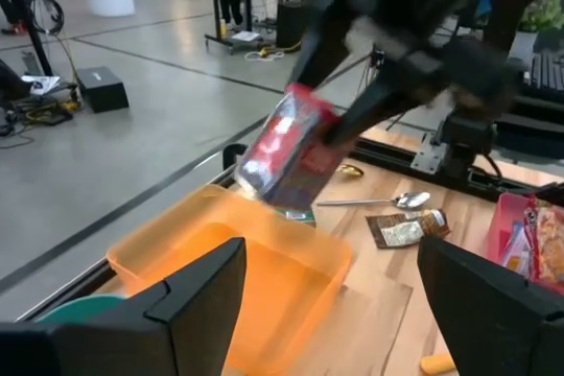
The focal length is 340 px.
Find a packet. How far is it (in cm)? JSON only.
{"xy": [399, 230], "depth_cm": 55.5}
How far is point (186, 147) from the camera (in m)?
2.574
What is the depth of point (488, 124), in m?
0.587
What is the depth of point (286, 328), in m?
0.408
